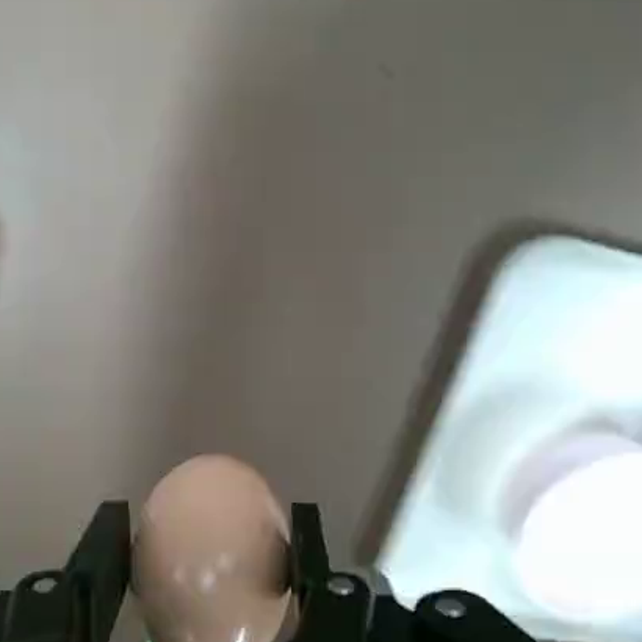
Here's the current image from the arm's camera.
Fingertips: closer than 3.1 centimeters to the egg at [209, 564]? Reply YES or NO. YES
